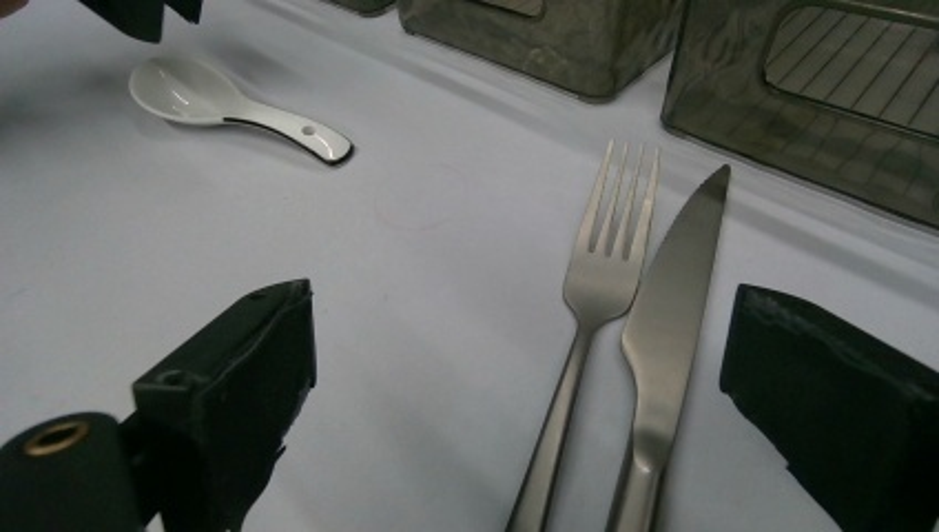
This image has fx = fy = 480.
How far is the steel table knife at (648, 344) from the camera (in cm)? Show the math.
True size ≈ 2.0 cm
Edges: (624, 339), (693, 354)
Apparent size = √((693 - 624)² + (354 - 339)²) = 71 px
Depth = focal length · true size / apparent size = 480 · 2.0 / 71 = 13.5 cm
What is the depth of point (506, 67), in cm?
25.1
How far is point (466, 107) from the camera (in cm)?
23.3
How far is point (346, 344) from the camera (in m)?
0.16
